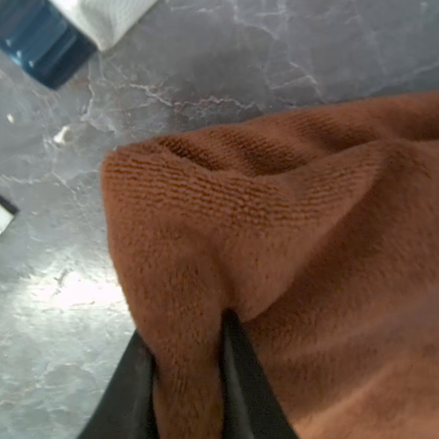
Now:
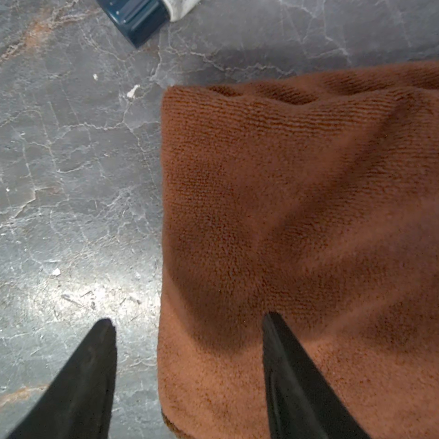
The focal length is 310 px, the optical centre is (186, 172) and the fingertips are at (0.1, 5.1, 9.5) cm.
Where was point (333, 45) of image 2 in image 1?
[299, 72]
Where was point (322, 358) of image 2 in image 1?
out of view
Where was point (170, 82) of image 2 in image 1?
[107, 121]
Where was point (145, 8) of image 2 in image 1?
[60, 44]
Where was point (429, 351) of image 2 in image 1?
[416, 424]
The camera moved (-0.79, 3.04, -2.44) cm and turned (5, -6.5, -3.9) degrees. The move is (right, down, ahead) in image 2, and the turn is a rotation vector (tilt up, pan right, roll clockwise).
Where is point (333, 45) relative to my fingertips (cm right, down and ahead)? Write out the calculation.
Same point in image 1: (299, 72)
Lens distortion: small
Corrected for the turn = (299, 72) rotated by (-5, 6.5, 3.9) degrees = (343, 106)
Parallax in y = 106 - 45 = 61 px
Pixels from centre = 106 - 172 = -66 px
Depth = (focal length · move down - pixels from centre · move ahead) / parallax = (310 · 3.04 - (-66) · (-2.44)) / 61 = (942.4 - 161.04) / 61 = 781.36 / 61 = 12.8 cm
Right of the camera ≈ 6.1 cm
Down from the camera ≈ -4.9 cm
From the fingertips = (right, down, depth) - fingertips = (6.1, -4.9, 12.8) - (0.1, 5.1, 9.5) = (6.0, -10.0, 3.3) cm
If I closed now, would that point be between the fingertips? no
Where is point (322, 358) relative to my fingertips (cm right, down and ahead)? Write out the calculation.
Same point in image 1: out of view, so can't triangulate
Depth ≈ 12.2 cm
Right of the camera ≈ 5.4 cm
Down from the camera ≈ 6.9 cm
From the fingertips = (right, down, depth) - fingertips = (5.4, 6.9, 12.2) - (0.1, 5.1, 9.5) = (5.3, 1.8, 2.7) cm
If I closed now, would that point be between the fingertips? no
